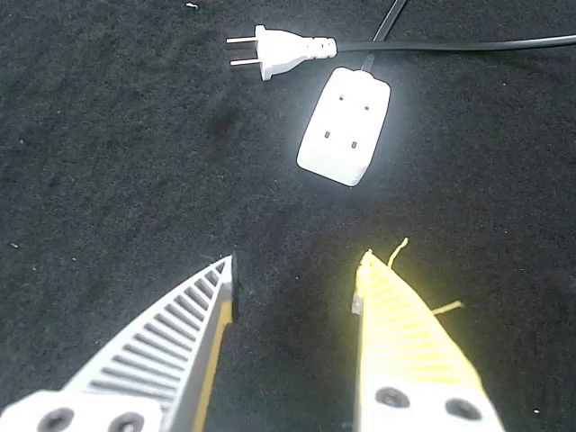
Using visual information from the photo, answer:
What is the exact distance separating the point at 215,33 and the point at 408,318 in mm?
170

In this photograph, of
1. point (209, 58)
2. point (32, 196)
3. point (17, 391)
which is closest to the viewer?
point (17, 391)

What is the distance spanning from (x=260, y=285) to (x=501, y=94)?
16.1cm

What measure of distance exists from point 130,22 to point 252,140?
8.8 centimetres

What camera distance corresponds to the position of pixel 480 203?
191 millimetres

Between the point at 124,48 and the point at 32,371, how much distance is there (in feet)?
0.482

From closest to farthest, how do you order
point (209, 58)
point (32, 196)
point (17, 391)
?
point (17, 391) < point (32, 196) < point (209, 58)

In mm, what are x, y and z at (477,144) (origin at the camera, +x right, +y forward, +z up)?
(99, 203, 32)

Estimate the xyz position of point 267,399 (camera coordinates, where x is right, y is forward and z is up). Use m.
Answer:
(-0.004, 0.154, -0.071)

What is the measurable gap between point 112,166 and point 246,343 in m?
0.095

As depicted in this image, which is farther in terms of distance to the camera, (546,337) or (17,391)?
(546,337)

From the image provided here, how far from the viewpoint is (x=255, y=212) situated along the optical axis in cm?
17.9

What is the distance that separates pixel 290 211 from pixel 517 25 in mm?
175

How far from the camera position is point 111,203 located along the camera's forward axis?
0.174 meters

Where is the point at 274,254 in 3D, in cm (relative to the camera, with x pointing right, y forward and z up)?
(-0.1, 17.4, -1.9)

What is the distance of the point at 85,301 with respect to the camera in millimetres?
161

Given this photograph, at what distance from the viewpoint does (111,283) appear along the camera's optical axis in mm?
164

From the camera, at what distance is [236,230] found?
0.577ft

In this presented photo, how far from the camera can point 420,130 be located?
0.202 m

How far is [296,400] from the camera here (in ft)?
0.508

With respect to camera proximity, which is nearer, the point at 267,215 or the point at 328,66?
the point at 267,215

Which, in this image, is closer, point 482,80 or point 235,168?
point 235,168

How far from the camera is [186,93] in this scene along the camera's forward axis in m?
0.195
